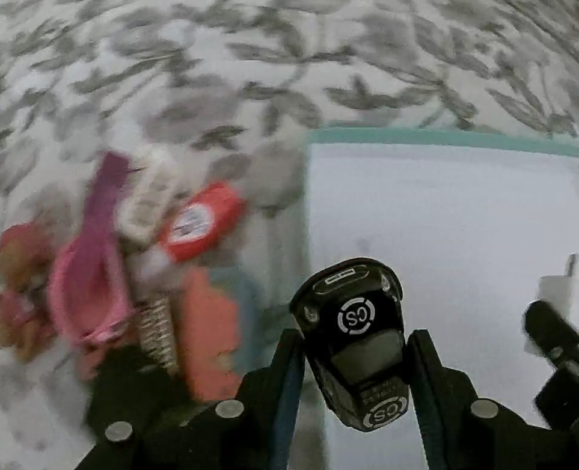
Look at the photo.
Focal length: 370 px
(1) Say how far the black toy car located at (356,338) is from pixel (368,280). Give it in cm. Answer in JSON.
Solution: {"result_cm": 1.7}
(2) What is the depth value of the red tube located at (197,224), in cm? Answer in JSON.
Solution: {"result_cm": 20.1}
(3) Looking at this photo, is pixel (276,122) farther from the camera than the pink handled toy located at (89,277)? Answer in JSON.
Solution: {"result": true}
